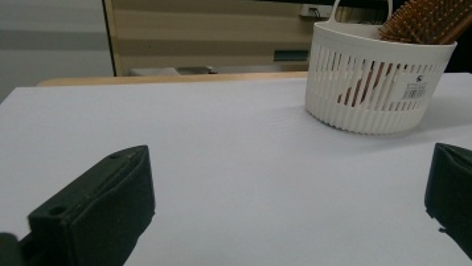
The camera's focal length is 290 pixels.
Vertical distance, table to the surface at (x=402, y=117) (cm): 2.3
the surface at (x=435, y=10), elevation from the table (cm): 12.6
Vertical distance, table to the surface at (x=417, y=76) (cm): 7.1
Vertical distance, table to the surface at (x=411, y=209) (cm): 0.0
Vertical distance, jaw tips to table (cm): 8.3
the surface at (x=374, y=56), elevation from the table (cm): 8.6
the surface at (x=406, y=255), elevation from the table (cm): 0.0
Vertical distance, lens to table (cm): 14.5
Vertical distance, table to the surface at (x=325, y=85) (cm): 4.5
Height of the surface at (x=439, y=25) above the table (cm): 11.3
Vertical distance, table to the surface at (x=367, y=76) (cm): 6.7
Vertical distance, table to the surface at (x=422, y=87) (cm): 5.8
